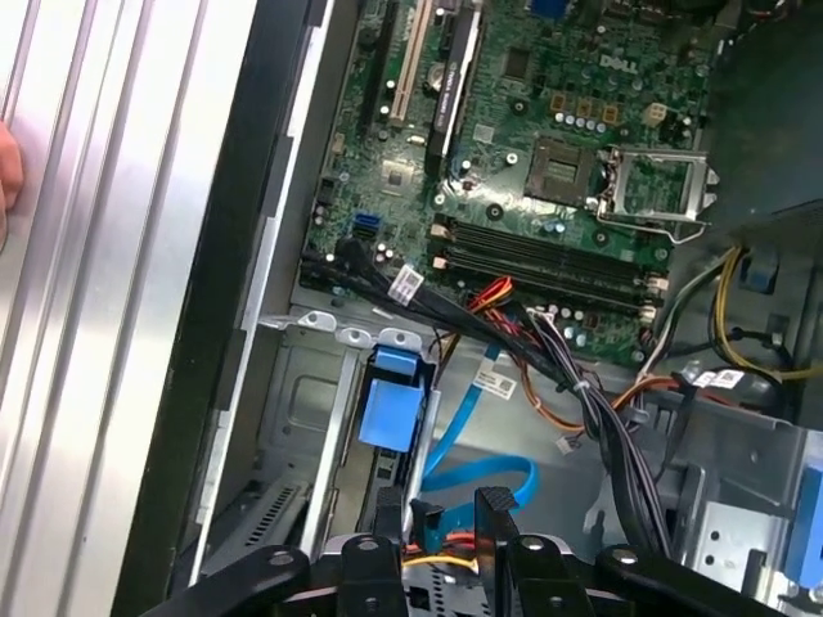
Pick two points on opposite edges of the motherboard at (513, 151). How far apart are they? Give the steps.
True size ≈ 24.9 cm
Endpoints: (340, 107), (708, 201)
Size in pixels = √((708 − 340)² + (201 − 107)²) = 380 px
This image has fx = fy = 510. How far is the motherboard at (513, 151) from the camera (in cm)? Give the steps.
Distance = focal length × true size / size in pixels = 510 × 24.9 / 380 = 33.4 cm
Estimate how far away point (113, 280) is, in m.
0.365
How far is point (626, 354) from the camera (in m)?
0.349
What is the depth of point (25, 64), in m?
0.365
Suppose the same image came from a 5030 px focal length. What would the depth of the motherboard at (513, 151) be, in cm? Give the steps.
Distance = focal length × true size / size in pixels = 5030 × 24.9 / 380 = 329.6 cm
